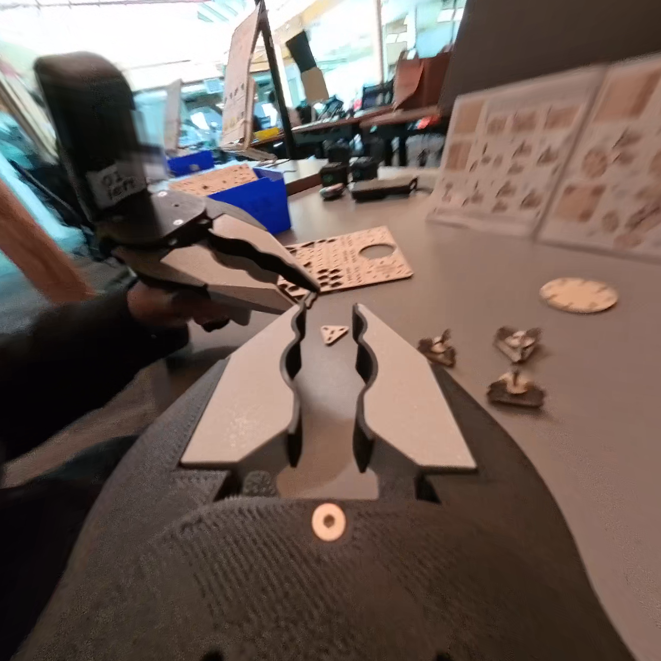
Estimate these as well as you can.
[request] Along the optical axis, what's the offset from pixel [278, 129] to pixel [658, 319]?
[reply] -135.3in
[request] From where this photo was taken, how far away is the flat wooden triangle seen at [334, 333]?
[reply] 11.1in
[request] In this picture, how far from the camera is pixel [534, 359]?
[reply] 8.4in
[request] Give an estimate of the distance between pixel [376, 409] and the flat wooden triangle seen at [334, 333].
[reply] 8.2in
